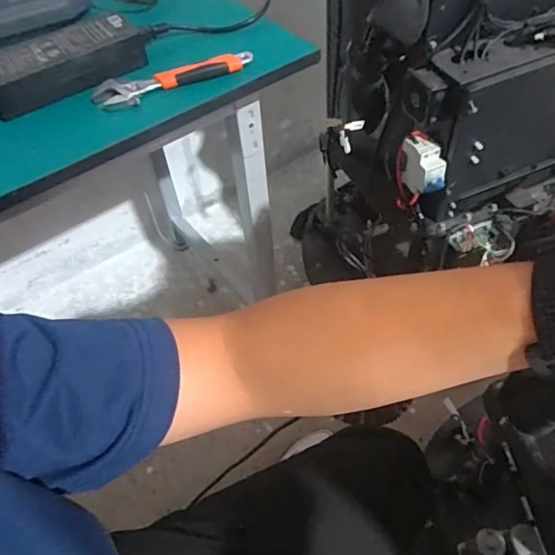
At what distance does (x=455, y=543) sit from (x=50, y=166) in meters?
0.778

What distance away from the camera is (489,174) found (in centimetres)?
82.9

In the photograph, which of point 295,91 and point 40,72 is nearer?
point 40,72

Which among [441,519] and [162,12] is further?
[441,519]

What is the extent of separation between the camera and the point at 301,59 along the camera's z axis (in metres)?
0.599

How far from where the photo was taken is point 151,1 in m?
0.731

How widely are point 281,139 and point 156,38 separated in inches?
37.09

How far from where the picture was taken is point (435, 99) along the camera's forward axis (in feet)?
2.289

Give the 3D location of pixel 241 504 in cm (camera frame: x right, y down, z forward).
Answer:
(-3.7, 23.6, 51.6)

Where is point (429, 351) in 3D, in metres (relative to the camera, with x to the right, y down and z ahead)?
(0.079, 0.038, 0.258)

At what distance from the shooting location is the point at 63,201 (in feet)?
3.972

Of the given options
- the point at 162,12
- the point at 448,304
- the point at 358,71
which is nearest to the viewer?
the point at 448,304

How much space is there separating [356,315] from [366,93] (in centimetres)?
61.7

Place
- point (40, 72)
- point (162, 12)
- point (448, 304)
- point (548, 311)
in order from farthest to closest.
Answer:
point (162, 12) → point (40, 72) → point (448, 304) → point (548, 311)

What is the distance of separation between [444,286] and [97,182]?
42.98 inches

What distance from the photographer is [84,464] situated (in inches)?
11.56

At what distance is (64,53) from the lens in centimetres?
56.9

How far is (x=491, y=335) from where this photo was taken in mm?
237

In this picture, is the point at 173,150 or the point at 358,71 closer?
the point at 358,71

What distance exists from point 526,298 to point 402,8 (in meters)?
0.544

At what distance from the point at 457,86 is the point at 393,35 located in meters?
0.114

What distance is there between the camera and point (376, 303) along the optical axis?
0.283m

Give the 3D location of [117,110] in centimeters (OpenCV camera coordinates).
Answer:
(-17.8, -18.6, 55.2)
